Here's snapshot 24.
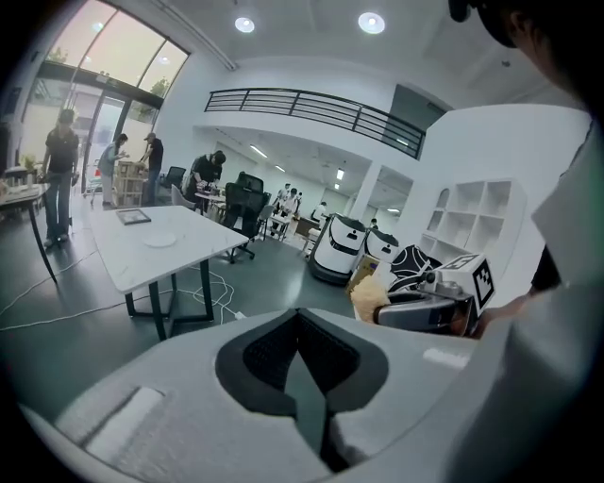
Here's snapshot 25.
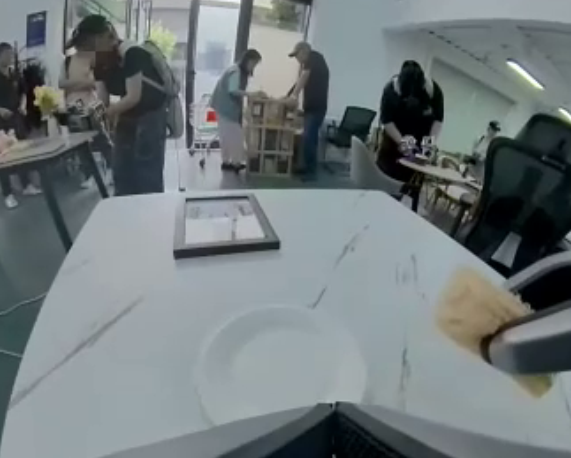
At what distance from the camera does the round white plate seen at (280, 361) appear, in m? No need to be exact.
Close to 0.2 meters.
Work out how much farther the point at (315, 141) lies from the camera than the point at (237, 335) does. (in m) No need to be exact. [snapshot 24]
Estimated 2.7 meters.
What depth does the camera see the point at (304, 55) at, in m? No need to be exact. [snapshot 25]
Estimated at 3.0 meters.
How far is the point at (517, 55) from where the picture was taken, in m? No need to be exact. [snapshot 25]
The point at (517, 55) sits about 2.9 meters away.
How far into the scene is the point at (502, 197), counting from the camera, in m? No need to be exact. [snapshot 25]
Looks like 0.9 meters.
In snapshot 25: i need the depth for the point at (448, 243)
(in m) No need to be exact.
Roughly 0.5 meters.
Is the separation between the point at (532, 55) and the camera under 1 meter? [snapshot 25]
No.
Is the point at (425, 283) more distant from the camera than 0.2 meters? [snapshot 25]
Yes.
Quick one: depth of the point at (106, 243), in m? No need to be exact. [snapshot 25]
The point at (106, 243) sits about 0.4 meters away.
